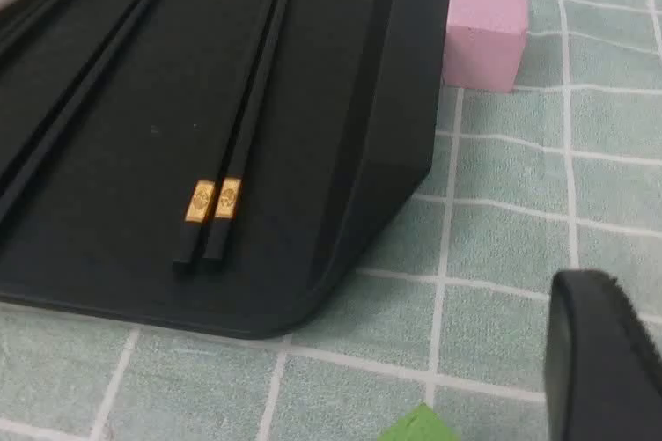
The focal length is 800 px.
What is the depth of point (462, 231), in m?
0.296
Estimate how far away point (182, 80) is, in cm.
35.0
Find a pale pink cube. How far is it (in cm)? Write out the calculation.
Position in the image: (484, 37)
Edge pixels: (446, 32), (525, 41)
Size in pixels = √((525 − 446)² + (41 − 32)²) = 80 px
True size ≈ 3.4 cm
Distance = focal length × true size / size in pixels = 800 × 3.4 / 80 = 34.0 cm
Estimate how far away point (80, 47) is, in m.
0.361
